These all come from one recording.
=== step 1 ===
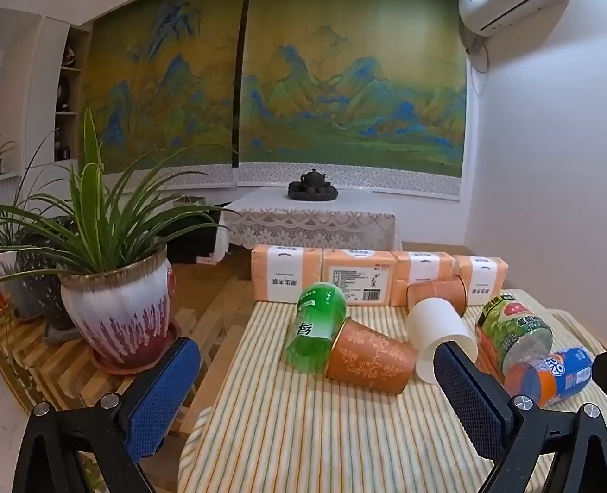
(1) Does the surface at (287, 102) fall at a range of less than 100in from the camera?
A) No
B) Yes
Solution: B
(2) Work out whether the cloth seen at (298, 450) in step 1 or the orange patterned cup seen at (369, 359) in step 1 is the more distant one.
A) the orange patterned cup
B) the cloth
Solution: A
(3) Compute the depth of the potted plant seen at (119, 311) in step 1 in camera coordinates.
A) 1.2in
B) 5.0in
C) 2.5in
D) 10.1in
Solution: D
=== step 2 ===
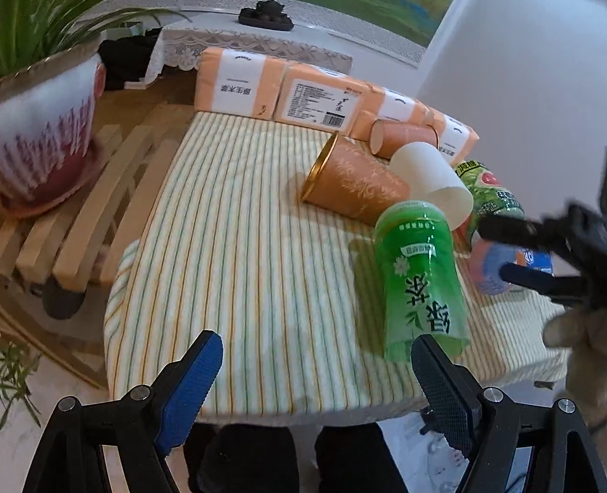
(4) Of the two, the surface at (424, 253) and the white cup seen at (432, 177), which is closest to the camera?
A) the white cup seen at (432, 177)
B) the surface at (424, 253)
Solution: B
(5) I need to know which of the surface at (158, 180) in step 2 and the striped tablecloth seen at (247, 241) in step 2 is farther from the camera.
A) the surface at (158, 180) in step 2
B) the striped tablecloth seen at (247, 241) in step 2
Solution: A
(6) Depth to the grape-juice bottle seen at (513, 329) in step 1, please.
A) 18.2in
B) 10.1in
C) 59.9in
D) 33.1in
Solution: B
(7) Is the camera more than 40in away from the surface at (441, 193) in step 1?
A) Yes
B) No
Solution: A
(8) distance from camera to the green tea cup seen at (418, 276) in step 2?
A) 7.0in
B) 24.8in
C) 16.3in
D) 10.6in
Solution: A
